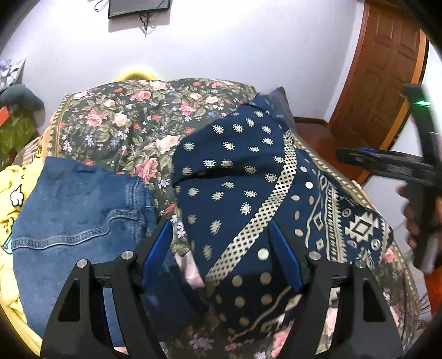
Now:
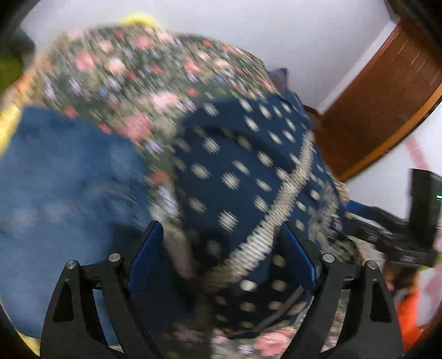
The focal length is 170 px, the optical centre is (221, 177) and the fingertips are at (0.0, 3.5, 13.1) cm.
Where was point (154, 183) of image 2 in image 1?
[165, 212]
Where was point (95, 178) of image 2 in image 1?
[113, 207]
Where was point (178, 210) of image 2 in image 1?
[183, 230]
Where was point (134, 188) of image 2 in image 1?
[145, 212]
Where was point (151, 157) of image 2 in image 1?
[160, 191]
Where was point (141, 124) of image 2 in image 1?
[148, 165]
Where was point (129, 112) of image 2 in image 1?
[138, 157]
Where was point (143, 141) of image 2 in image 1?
[151, 179]
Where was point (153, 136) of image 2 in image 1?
[159, 173]
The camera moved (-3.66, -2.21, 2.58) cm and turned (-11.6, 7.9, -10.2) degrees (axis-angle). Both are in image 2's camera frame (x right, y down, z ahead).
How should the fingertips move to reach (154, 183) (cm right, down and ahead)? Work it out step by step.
Same point in image 1: (165, 212)
Lens distortion: small
With the camera's turn undone = (165, 212) rotated by (11.6, -7.9, 10.2) degrees = (136, 165)
Shift in x = 136 − 154 = -18 px
Pixels from centre = 136 − 221 = -85 px
Depth = (focal length × move right − pixels from centre × move ahead) / shift = (170 × (-3.66) − (-85) × 2.58) / (-18) = (-622.2 − (-219.3)) / (-18) = -402.9 / (-18) = 22.4 cm
Right of the camera ≈ -9.4 cm
Down from the camera ≈ 0.8 cm
From the fingertips = (right, down, depth) − fingertips = (-9.4, 0.8, 22.4) − (0.0, 3.5, 13.1) = (-9.4, -2.7, 9.3) cm
Between the fingers? no
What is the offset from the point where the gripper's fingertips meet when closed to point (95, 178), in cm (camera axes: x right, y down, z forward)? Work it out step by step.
Same point in image 1: (113, 207)
Lens distortion: large, but it has little effect on this depth
With the camera's turn undone = (113, 207) rotated by (11.6, -7.9, 10.2) degrees = (76, 150)
Shift in y = 150 − 178 = -28 px
Pixels from centre = 150 − 177 = -27 px
Depth = (focal length × move down − pixels from centre × move ahead) / shift = (170 × (-2.21) − (-27) × 2.58) / (-28) = (-375.7 − (-69.66)) / (-28) = -306.04 / (-28) = 10.9 cm
Right of the camera ≈ -10.1 cm
Down from the camera ≈ 0.0 cm
From the fingertips = (right, down, depth) − fingertips = (-10.1, 0.0, 10.9) − (0.0, 3.5, 13.1) = (-10.1, -3.5, -2.2) cm
Between the fingers? no
